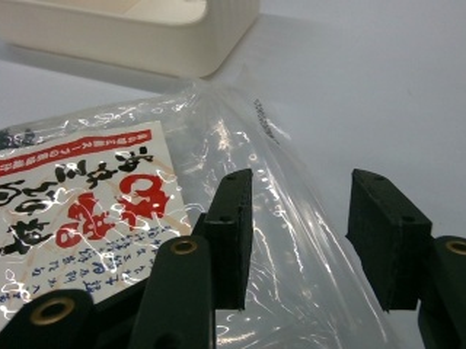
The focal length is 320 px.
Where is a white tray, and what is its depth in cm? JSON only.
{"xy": [166, 37], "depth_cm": 21.3}
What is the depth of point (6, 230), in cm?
14.0
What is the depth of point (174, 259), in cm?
6.5
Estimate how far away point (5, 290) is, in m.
0.125
